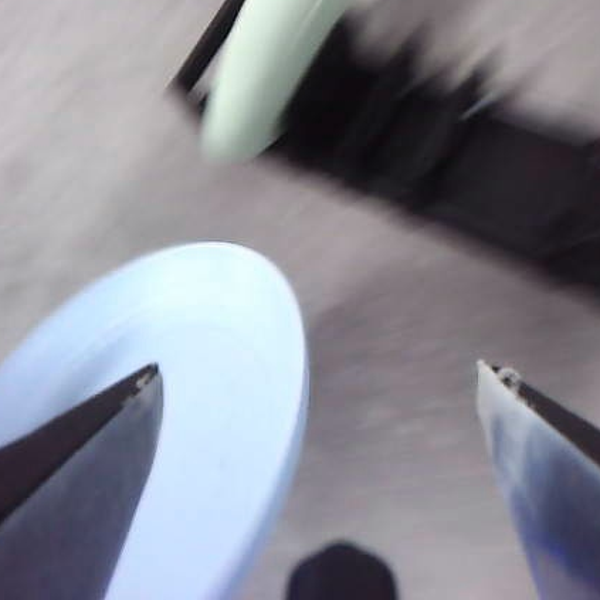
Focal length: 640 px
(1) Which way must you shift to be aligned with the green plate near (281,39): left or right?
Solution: left
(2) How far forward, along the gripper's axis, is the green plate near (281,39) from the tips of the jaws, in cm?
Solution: 30.9 cm
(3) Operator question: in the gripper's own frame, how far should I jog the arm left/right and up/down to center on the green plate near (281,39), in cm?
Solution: left: 3.2 cm / up: 5.5 cm
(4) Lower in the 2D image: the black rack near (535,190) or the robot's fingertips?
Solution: the robot's fingertips
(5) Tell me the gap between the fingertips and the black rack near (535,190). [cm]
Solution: 38.2 cm
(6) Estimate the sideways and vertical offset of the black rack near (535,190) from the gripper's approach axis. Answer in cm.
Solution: right: 15.1 cm / down: 5.4 cm
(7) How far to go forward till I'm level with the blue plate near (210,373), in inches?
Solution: 5.7 in
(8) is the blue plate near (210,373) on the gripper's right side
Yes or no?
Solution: no
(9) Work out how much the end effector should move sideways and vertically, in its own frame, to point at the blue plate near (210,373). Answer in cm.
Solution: left: 5.7 cm / down: 8.6 cm
